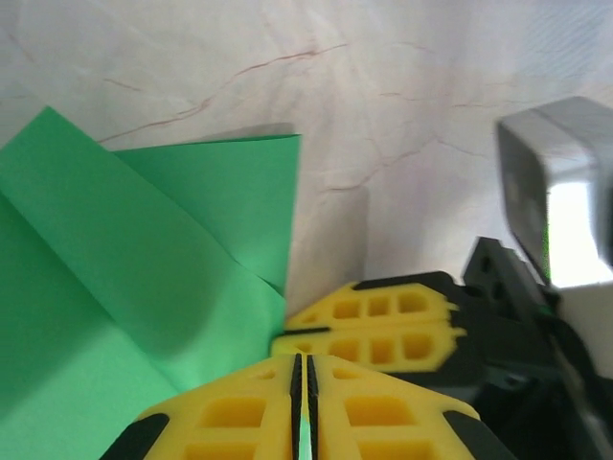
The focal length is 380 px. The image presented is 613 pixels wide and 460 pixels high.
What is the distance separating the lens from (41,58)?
6.6cm

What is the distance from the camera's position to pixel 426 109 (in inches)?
6.02

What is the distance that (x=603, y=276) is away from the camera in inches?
3.50

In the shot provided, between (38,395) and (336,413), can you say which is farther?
(38,395)

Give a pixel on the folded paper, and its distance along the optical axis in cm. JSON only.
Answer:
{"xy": [145, 278], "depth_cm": 9.4}

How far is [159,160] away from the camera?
8.7cm

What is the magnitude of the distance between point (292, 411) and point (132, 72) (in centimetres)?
7.4

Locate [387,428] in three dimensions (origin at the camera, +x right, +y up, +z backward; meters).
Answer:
(0.014, -0.031, -0.059)

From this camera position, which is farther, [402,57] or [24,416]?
[402,57]

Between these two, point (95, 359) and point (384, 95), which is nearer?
point (95, 359)

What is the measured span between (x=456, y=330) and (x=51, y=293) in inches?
4.45

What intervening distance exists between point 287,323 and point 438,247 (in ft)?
0.372

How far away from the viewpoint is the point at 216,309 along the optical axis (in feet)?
0.368

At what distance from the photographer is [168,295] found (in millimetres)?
100

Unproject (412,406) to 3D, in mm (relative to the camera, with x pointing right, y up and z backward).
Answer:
(19, -31, -65)

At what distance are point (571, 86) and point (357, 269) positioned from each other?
0.734 ft

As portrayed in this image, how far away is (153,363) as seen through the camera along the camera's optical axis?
106 millimetres

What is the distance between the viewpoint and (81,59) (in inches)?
2.76
